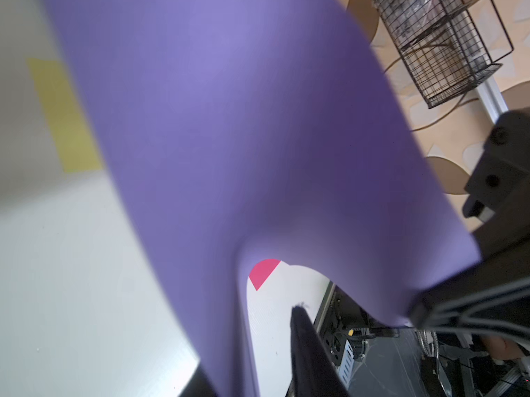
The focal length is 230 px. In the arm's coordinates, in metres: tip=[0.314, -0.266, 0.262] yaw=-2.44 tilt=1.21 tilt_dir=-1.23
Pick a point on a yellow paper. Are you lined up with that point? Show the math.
Yellow paper: pixel (76, 148)
Where the gripper would land, going straight down: (106, 344)
Gap right in the picture ≈ -0.102 m
Gap up in the picture ≈ 0.188 m
Picture right, in the arm's axes = (cos(yaw), sin(yaw)) = (cos(-2.44), sin(-2.44)) = (-0.764, -0.645)
Picture up, in the arm's axes = (-sin(yaw), cos(yaw)) = (0.645, -0.764)
Move = gap right * picture right + gap up * picture up = -0.102 * (-0.764, -0.645) + 0.188 * (0.645, -0.764) = (0.199, -0.078) m
Target = tip + move = (0.314, -0.266) + (0.199, -0.078) = (0.513, -0.344) m
Distance to move = sqrt(0.199^2 + (-0.078)^2) = 0.214 m
Lined up (within 0.02 m)? 0.214 >= 0.02, so no
